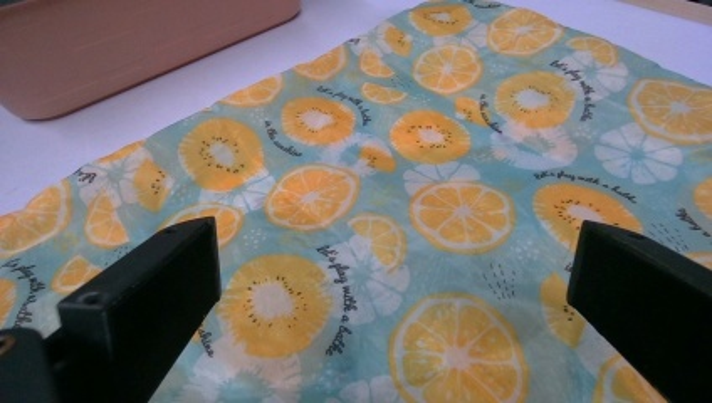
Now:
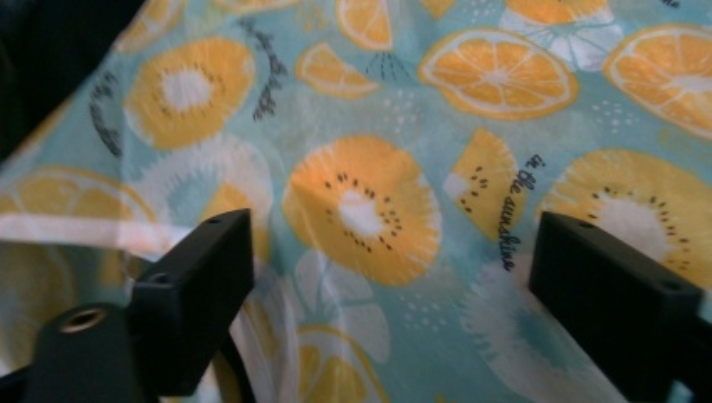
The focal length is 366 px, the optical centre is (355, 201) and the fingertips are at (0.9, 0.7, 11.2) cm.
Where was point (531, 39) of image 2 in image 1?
[220, 202]
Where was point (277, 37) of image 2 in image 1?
[38, 264]
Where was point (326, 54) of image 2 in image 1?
[80, 261]
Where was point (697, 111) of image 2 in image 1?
[310, 213]
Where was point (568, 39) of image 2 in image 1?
[242, 194]
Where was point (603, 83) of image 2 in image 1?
[264, 213]
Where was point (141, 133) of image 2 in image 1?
out of view
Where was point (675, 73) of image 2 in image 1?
[304, 193]
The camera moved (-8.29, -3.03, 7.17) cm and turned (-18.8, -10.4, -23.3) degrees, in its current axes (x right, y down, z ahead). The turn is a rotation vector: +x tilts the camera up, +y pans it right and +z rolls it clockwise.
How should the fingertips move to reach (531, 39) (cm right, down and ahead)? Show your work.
Match in image 1: (220, 202)
Lens distortion: small
With the camera's turn undone = (220, 202) rotated by (18.8, 10.4, 23.3) degrees = (319, 40)
Shift in x = 319 - 531 = -212 px
Pixels from centre = 319 - 355 = -36 px
Depth = (focal length * move right - pixels from centre * move ahead) / shift = (366 * (-8.29) - (-36) * 7.17) / (-212) = (-3034.14 - (-258.12)) / (-212) = -2776.02 / (-212) = 13.1 cm
Right of the camera = (x - centre x) * depth / focal length = (531 - 355) * 13.1 / 366 = 6.3 cm
Down from the camera = (y - centre y) * depth / focal length = (39 - 201) * 13.1 / 366 = -5.8 cm
Offset = (right, down, depth) - fingertips = (6.3, -5.8, 13.1) - (0.9, 0.7, 11.2) = (5.4, -6.5, 1.9) cm
Would closing now pinch that exact spot? no
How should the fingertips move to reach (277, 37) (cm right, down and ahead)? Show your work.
Match in image 1: (38, 264)
Lens distortion: small
With the camera's turn undone = (38, 264) rotated by (18.8, 10.4, 23.3) degrees = (150, 37)
Shift in x = 150 - 277 = -127 px
Pixels from centre = 150 - 355 = -205 px
Depth = (focal length * move right - pixels from centre * move ahead) / shift = (366 * (-8.29) - (-205) * 7.17) / (-127) = (-3034.14 - (-1469.85)) / (-127) = -1564.29 / (-127) = 12.3 cm
Right of the camera = (x - centre x) * depth / focal length = (277 - 355) * 12.3 / 366 = -2.6 cm
Down from the camera = (y - centre y) * depth / focal length = (37 - 201) * 12.3 / 366 = -5.5 cm
Offset = (right, down, depth) - fingertips = (-2.6, -5.5, 12.3) - (0.9, 0.7, 11.2) = (-3.5, -6.2, 1.1) cm
Would closing now pinch that exact spot? no
